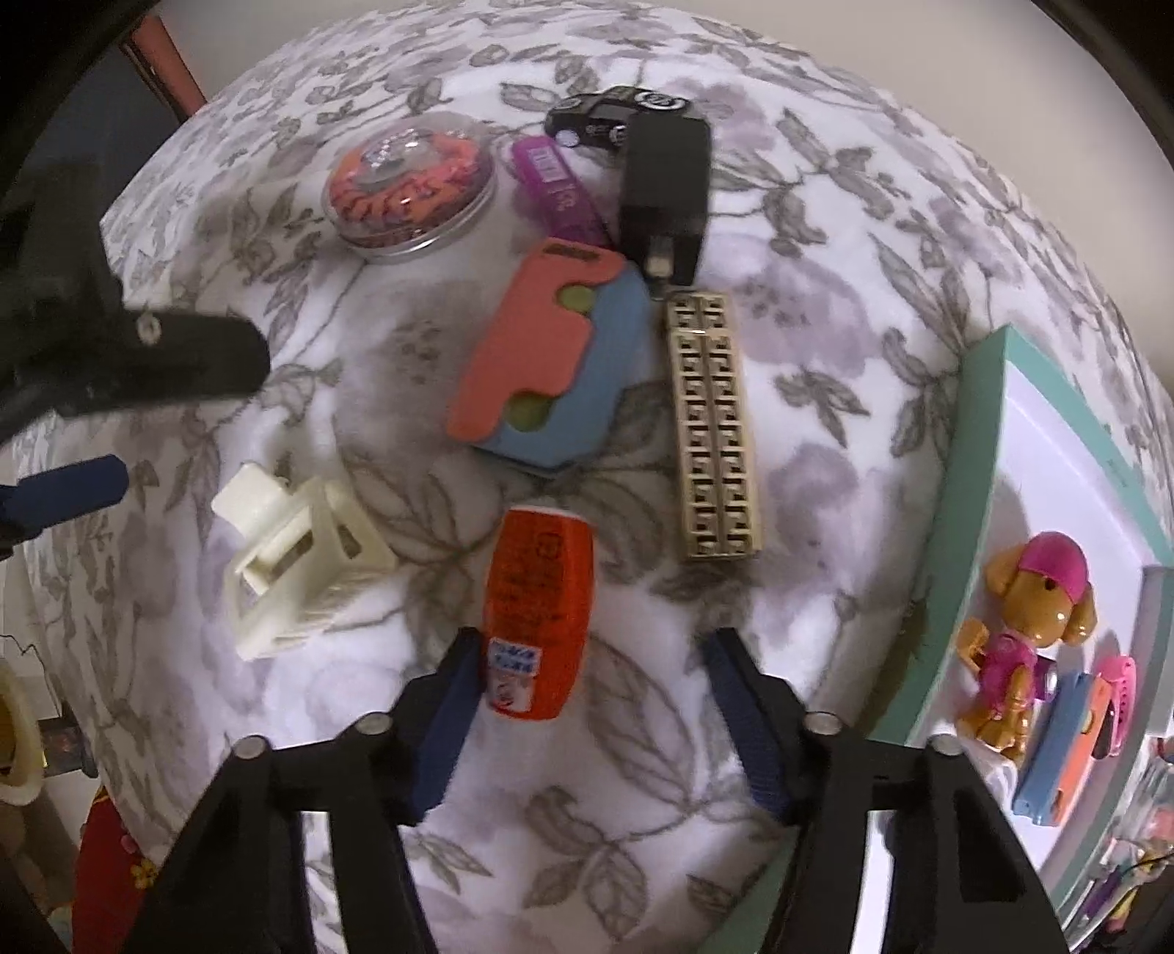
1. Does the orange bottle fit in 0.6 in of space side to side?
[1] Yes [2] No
2
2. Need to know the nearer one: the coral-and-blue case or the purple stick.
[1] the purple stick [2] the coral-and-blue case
2
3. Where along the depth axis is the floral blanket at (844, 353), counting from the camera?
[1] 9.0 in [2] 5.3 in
2
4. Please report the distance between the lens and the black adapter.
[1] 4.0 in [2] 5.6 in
1
